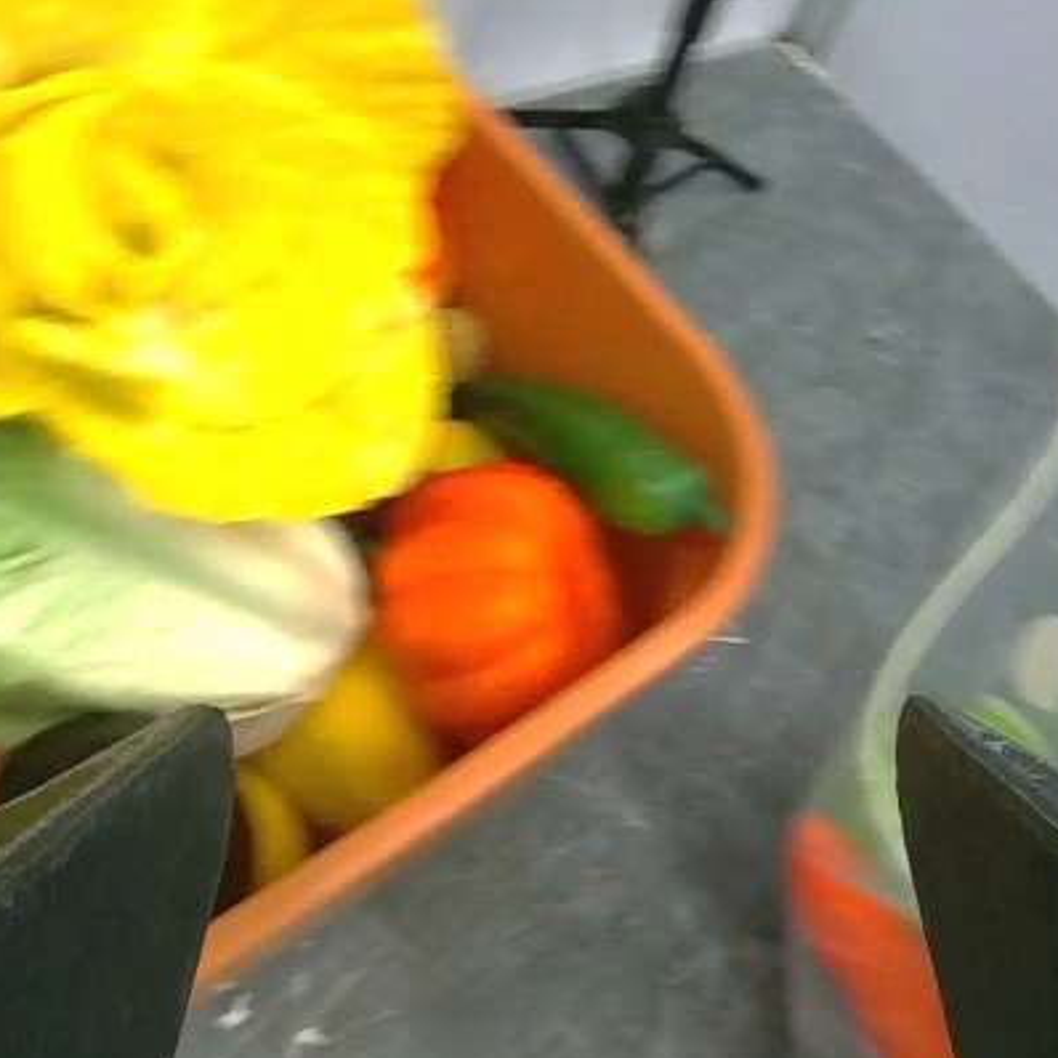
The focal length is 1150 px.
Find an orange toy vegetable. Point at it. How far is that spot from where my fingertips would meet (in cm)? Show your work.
Where the fingertips would meet: pixel (561, 732), depth: about 14.9 cm
Orange toy vegetable: pixel (490, 572), depth: about 30.7 cm
Ahead = object depth - fingertip depth = 30.7 - 14.9 = 15.8 cm
Right of the fingertips: about -2.1 cm
Down from the fingertips: about -2.3 cm
Distance = sqrt(ahead^2 + right^2 + down^2) = sqrt(15.8^2 + (-2.1)^2 + (-2.3)^2) = 16.1 cm
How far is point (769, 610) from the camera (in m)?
0.52
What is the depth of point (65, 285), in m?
0.23
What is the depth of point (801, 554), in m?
0.54
